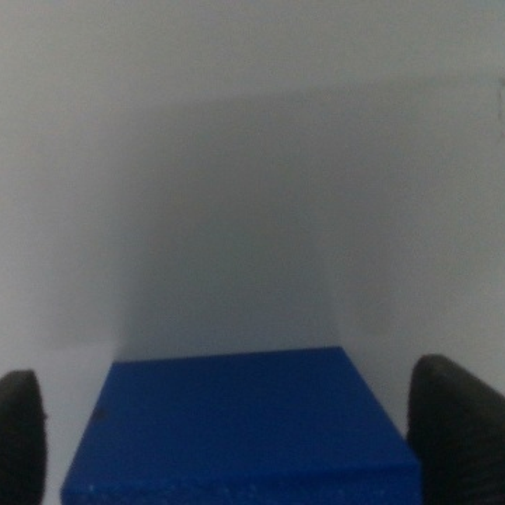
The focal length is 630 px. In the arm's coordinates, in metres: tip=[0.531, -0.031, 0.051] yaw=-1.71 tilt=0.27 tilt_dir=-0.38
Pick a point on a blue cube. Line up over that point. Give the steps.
Blue cube: at (239, 427)
Spot straight below the gripper: (228, 407)
Offset right in the image ≈ 0.001 m
Offset up in the image ≈ -0.003 m
Image right, in the arm's axes = (cos(yaw), sin(yaw)) = (cos(-1.71), sin(-1.71)) = (-0.139, -0.990)
Image up, in the arm's axes = (-sin(yaw), cos(yaw)) = (0.990, -0.139)
Move = offset right * image right + offset up * image up = 0.001 * (-0.139, -0.990) + (-0.003) * (0.990, -0.139) = (-0.003, -0.001) m
Goal = tip + move = (0.531, -0.031) + (-0.003, -0.001) = (0.528, -0.032) m
Length of the move = sqrt((-0.003)^2 + (-0.001)^2) = 0.003 m
Lined up already (within 0.02 m)? 0.003 < 0.02, so yes
